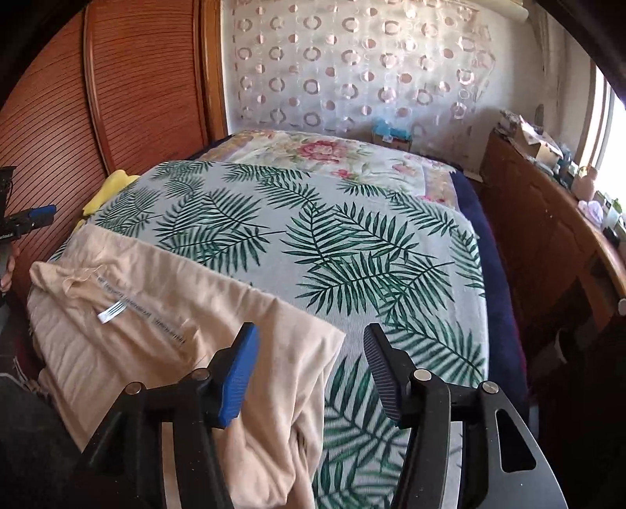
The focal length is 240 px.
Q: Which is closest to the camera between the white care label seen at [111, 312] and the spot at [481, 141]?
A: white care label seen at [111, 312]
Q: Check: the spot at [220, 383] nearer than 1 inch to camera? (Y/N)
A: N
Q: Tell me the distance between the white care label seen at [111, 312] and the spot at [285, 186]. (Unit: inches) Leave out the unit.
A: 15.3
